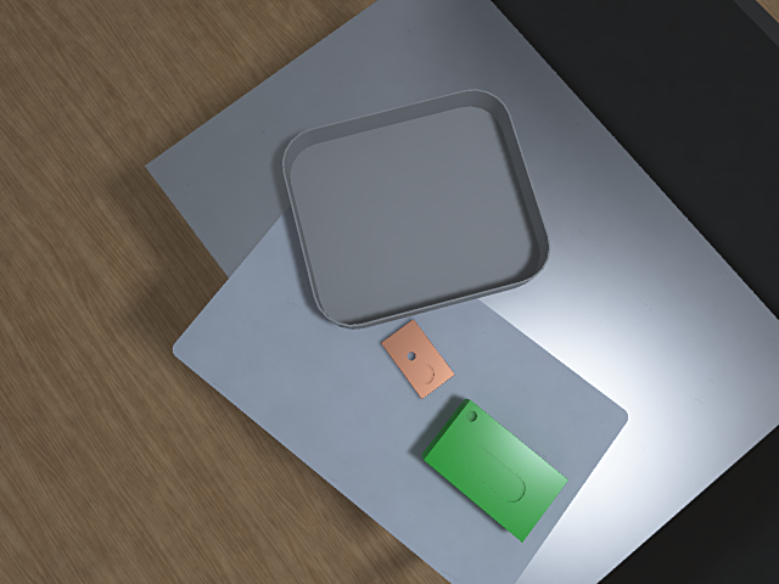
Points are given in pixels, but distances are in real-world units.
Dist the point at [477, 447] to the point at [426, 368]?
6 in
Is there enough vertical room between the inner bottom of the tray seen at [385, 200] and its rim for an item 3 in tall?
No
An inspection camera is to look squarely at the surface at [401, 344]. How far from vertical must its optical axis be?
0°
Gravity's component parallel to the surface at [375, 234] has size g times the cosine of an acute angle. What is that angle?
90°
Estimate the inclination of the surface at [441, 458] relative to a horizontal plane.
0°
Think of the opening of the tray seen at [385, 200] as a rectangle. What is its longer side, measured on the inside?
15 in
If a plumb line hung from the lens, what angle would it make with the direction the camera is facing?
9°
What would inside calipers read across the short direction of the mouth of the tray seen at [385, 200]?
13 in
